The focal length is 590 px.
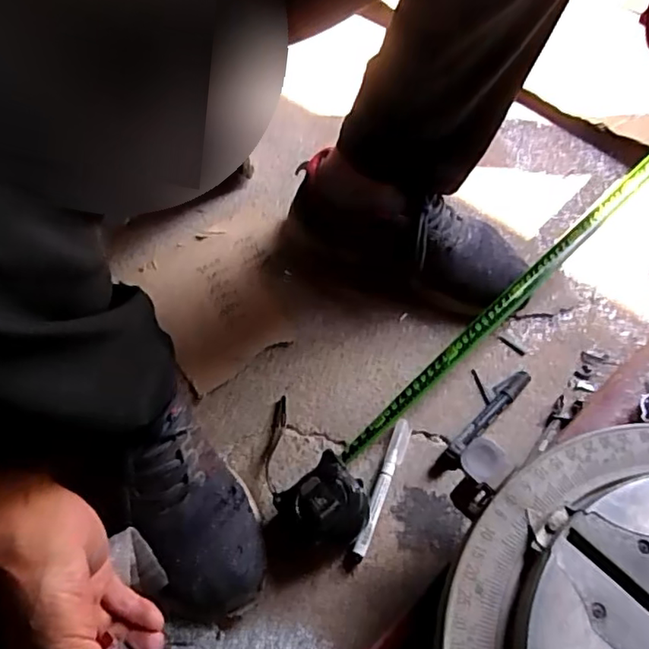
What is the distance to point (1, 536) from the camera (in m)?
0.333

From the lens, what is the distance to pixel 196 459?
18.87 inches

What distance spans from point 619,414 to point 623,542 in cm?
15.2

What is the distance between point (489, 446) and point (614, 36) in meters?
0.883

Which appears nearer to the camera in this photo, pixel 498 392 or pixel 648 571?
pixel 648 571

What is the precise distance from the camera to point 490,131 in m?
0.565

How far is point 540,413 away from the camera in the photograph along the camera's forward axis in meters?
0.558

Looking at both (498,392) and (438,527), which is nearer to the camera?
(438,527)

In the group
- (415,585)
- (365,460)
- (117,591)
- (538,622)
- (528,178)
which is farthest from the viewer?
(528,178)

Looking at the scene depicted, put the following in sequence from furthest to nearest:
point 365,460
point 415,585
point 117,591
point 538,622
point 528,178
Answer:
point 528,178, point 365,460, point 415,585, point 117,591, point 538,622

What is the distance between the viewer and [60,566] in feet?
1.150

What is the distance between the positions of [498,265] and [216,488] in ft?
1.153

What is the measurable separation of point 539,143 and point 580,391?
0.367m

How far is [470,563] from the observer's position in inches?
15.97

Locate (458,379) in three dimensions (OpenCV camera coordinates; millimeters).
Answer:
(133, 55, 585)

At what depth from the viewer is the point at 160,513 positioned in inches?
18.38

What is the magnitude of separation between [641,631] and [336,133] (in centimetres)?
65.6

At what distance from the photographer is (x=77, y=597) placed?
1.152ft

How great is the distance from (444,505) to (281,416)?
17.2cm

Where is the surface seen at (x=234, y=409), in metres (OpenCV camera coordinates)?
(-0.088, 0.084, 0.578)

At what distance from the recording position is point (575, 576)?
38.3 centimetres

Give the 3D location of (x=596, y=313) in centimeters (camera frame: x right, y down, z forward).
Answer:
(28.6, -1.2, 61.9)

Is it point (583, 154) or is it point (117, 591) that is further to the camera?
point (583, 154)
